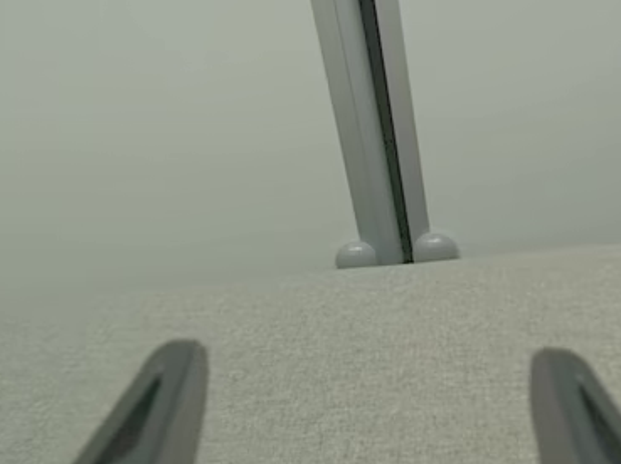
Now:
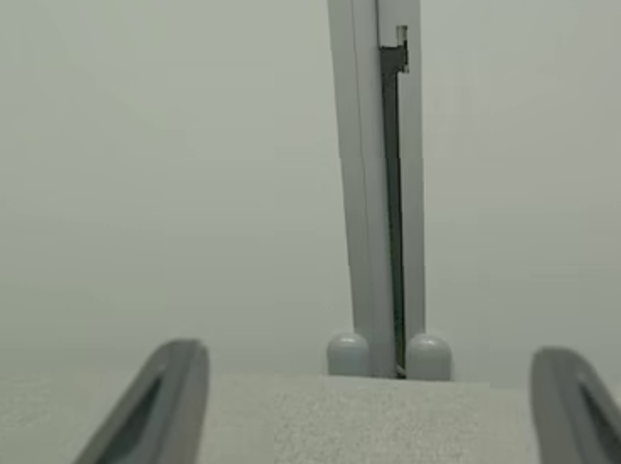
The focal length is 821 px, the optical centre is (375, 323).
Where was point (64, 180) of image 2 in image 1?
[55, 123]
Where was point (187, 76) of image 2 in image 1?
[160, 0]
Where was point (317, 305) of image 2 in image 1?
[319, 215]
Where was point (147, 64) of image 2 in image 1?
out of view
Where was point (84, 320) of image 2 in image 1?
[95, 261]
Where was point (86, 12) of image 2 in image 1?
out of view
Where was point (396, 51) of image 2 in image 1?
out of view
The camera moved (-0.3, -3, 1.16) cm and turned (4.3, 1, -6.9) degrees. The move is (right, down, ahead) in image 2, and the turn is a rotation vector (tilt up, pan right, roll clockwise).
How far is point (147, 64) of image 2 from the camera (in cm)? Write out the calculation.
In image 1: out of view, so can't triangulate
Estimated depth ≈ 65.6 cm
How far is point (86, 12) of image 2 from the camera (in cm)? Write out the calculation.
In image 1: out of view, so can't triangulate
Estimated depth ≈ 64.5 cm
